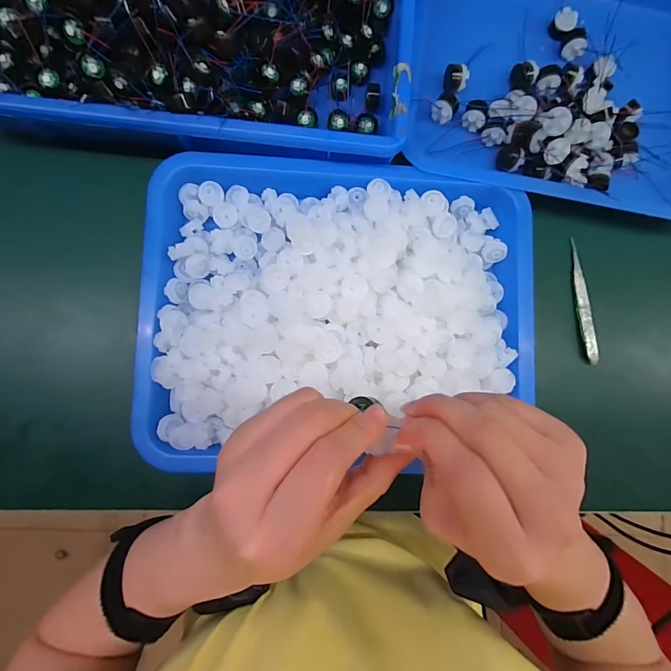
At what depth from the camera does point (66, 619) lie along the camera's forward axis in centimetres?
23.9

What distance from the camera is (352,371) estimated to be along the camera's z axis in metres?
0.279

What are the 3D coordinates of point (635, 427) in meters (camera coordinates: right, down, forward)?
(0.300, 0.092, 0.374)

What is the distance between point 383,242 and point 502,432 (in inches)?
6.99

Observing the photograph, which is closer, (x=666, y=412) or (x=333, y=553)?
(x=333, y=553)

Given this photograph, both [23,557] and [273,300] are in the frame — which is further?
[23,557]

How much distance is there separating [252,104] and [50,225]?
0.731 feet

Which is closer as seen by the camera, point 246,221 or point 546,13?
point 246,221

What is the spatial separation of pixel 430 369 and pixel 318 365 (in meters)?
0.086

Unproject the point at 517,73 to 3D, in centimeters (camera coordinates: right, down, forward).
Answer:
(17.3, -24.7, 35.4)

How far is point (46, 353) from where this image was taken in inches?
13.59

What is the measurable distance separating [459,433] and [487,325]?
176mm

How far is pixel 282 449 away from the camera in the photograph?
15.6cm

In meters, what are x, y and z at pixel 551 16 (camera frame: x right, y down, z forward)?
(0.209, -0.309, 0.363)

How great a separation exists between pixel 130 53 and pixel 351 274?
0.235m

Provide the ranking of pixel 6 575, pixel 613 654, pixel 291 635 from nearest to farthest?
pixel 291 635 → pixel 613 654 → pixel 6 575

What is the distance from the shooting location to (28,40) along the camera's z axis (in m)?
0.281

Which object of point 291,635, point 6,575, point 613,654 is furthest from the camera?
point 6,575

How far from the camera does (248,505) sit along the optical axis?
0.145 metres

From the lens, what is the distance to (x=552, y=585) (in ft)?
0.776

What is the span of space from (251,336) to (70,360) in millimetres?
198

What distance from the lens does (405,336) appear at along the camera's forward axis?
28.8cm

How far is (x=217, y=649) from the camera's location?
0.208m
